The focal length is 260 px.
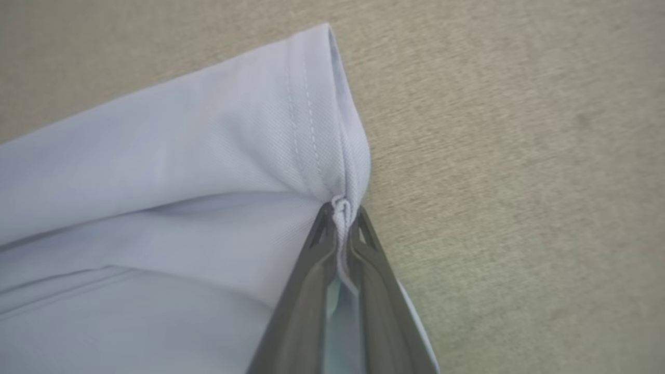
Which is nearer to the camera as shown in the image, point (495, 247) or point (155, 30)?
point (495, 247)

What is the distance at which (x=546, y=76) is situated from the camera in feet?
0.348

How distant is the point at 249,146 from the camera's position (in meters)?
0.104

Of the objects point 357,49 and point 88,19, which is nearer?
point 357,49

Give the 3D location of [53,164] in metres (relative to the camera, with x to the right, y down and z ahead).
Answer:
(-0.139, -0.011, 0.121)

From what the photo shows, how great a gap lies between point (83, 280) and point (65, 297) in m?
0.015

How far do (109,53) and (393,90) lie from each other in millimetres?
150

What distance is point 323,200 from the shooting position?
0.108 m

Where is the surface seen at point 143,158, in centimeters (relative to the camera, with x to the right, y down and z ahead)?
(-8.6, -1.3, 11.5)

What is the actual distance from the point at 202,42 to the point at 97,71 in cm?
6.2

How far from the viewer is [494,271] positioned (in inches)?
4.02

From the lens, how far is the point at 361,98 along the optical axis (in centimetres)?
11.3

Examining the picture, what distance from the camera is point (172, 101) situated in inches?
4.66

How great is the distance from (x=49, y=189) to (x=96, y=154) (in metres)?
0.030

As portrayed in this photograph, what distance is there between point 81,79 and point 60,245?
8.9 centimetres

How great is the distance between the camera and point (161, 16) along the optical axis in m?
0.131

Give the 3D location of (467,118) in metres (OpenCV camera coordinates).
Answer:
(0.057, -0.029, 0.108)

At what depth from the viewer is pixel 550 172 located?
0.102 m

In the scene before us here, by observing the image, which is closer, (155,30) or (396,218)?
(396,218)

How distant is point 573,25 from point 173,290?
0.708ft

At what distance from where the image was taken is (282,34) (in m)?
0.120
